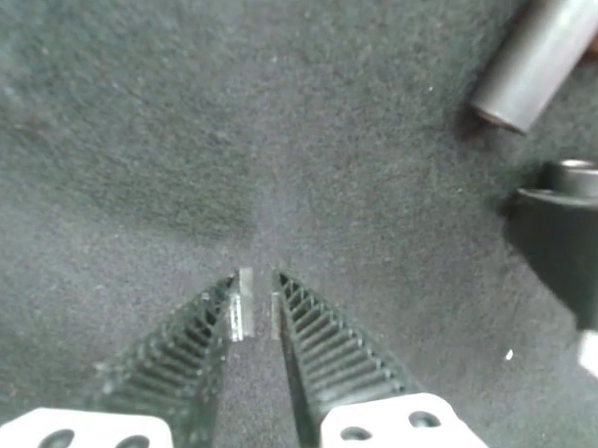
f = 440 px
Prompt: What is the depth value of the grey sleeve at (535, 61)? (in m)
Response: 0.108 m

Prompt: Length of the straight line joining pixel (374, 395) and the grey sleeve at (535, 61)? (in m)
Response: 0.086 m

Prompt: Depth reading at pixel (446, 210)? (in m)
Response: 0.138 m

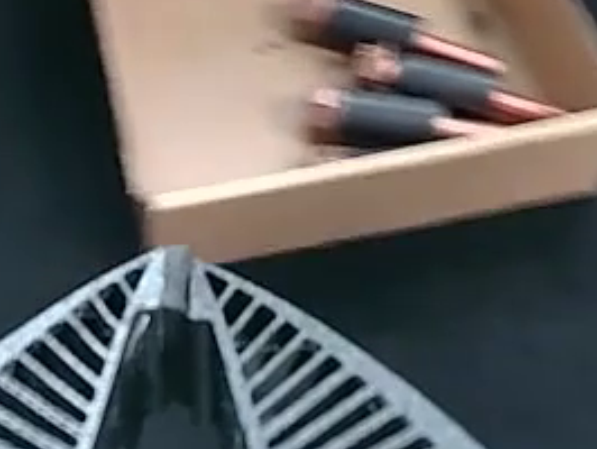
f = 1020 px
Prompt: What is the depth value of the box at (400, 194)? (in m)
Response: 0.315 m

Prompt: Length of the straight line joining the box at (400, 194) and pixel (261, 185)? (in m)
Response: 0.047 m

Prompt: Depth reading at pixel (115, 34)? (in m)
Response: 0.350 m

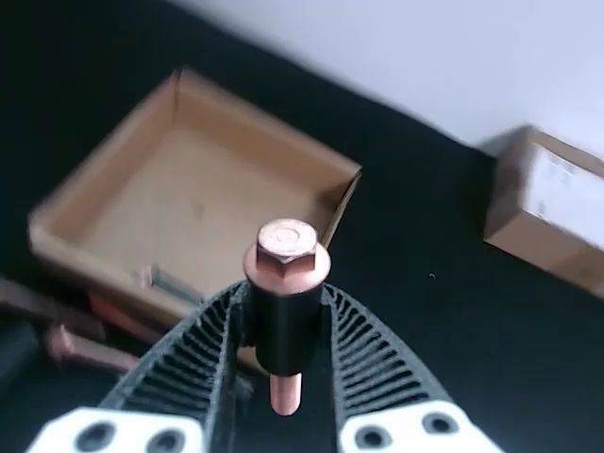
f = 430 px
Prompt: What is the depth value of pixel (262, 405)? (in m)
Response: 0.265 m

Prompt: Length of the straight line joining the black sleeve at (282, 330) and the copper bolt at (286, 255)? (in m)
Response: 0.024 m

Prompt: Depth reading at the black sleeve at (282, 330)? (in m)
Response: 0.116 m

